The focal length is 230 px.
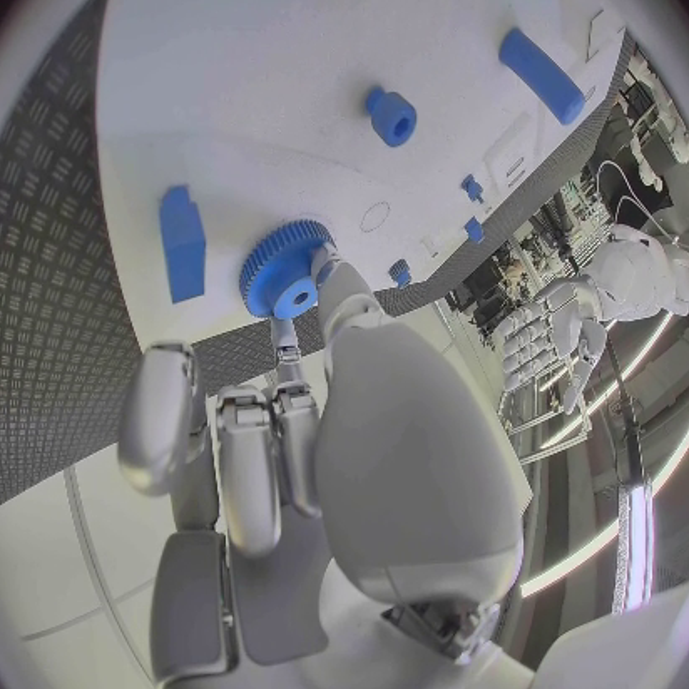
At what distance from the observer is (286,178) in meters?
0.085

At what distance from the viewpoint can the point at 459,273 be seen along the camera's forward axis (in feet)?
1.701

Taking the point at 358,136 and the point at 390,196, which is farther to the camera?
the point at 390,196

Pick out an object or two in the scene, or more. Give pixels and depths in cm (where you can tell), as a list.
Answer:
- board (268, 79)
- gear (290, 276)
- blue block (181, 239): 5.2 cm

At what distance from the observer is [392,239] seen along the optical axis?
0.187 m

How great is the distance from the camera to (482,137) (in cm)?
12.4

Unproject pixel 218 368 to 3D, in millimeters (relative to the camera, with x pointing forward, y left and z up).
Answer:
(188, 116, -17)

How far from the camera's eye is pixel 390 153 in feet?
0.337

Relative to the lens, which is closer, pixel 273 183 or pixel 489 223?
pixel 273 183

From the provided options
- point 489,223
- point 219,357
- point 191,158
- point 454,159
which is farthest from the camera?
point 489,223

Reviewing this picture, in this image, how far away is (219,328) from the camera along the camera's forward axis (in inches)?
5.53

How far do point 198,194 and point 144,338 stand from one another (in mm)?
79

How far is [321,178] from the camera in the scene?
9.6cm

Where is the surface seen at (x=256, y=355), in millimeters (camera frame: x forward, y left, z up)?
(220, 89, -8)

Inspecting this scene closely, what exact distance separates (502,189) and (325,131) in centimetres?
23.7

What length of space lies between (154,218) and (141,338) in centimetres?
6.7

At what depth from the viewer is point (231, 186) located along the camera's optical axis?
0.073m

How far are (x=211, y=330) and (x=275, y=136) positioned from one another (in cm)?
10.9
